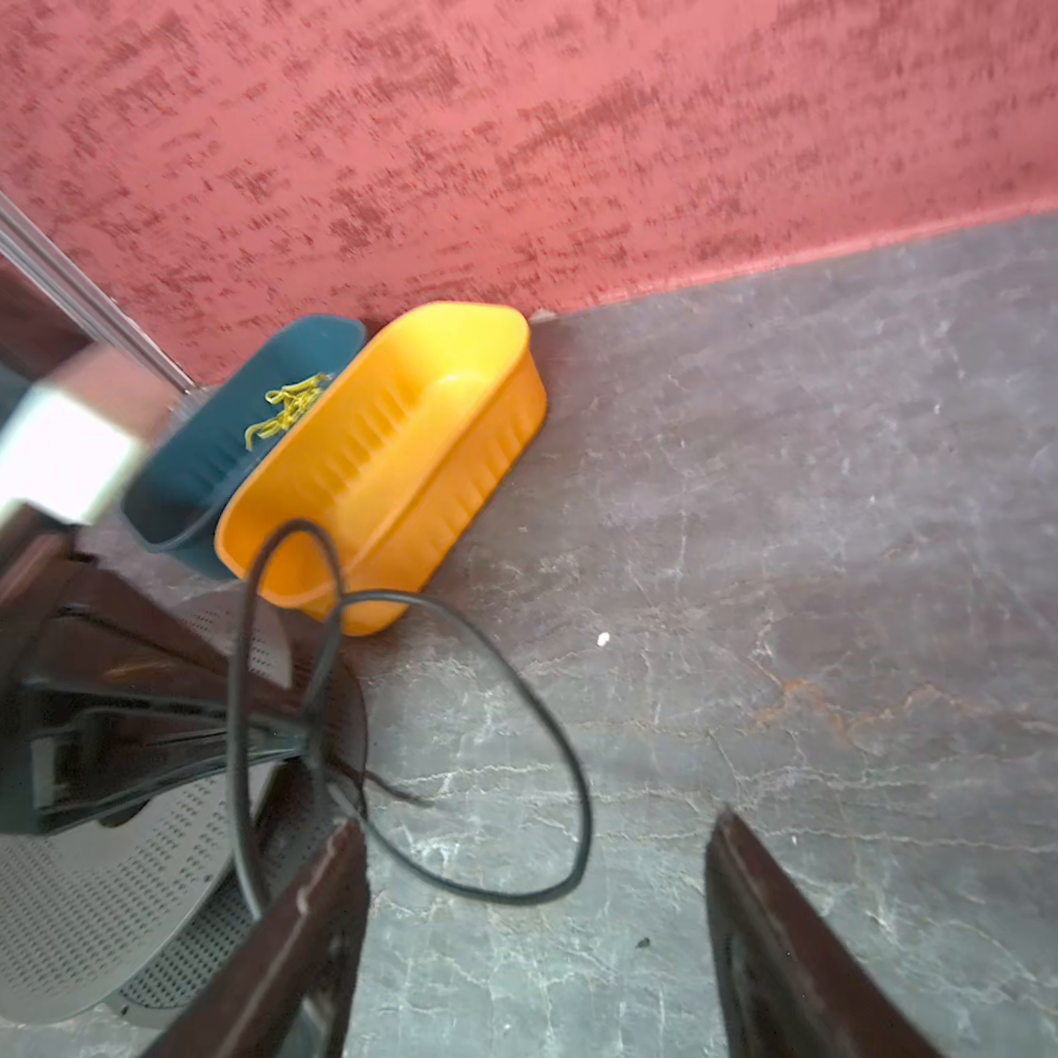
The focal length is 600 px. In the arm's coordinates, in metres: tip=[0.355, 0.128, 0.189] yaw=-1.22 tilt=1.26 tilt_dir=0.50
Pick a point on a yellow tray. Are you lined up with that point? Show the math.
Yellow tray: pixel (415, 432)
Spot straight below the gripper: (734, 997)
Gap right in the image ≈ -0.170 m
Gap up in the image ≈ 0.362 m
Image right, in the arm's axes = (cos(yaw), sin(yaw)) = (cos(-1.22), sin(-1.22)) = (0.344, -0.939)
Image up, in the arm's axes = (-sin(yaw), cos(yaw)) = (0.939, 0.344)
Move = gap right × image right + gap up × image up = -0.170 × (0.344, -0.939) + 0.362 × (0.939, 0.344) = (0.281, 0.284) m
Target = tip + move = (0.355, 0.128) + (0.281, 0.284) = (0.636, 0.412) m
Distance to move = √(0.281² + 0.284²) = 0.400 m
Lined up (within 0.02 m)? 0.400 ≥ 0.02, so no
